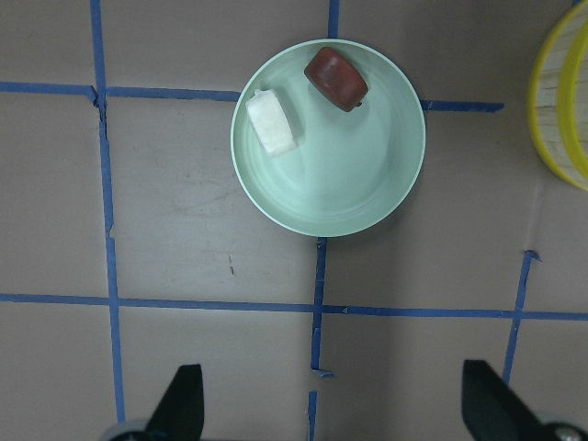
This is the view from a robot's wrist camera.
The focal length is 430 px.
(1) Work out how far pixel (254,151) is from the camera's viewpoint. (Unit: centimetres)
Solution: 44 centimetres from the camera.
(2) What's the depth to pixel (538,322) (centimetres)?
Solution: Somewhere near 52 centimetres.
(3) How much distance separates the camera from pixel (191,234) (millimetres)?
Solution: Estimated at 480 millimetres.
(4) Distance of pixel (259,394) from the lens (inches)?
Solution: Estimated at 21 inches.
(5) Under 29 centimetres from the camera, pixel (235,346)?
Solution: no
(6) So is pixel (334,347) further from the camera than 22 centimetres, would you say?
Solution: yes
